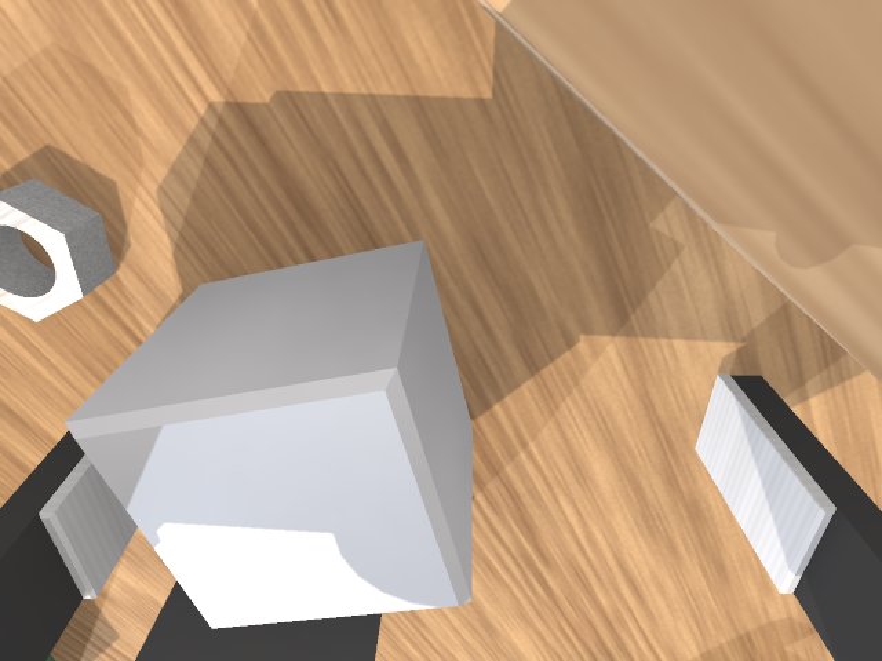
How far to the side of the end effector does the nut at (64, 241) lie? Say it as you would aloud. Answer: Five centimetres left
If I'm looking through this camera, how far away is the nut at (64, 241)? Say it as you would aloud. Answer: Seven centimetres
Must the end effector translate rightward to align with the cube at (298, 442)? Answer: No
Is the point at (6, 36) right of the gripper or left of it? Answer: Left
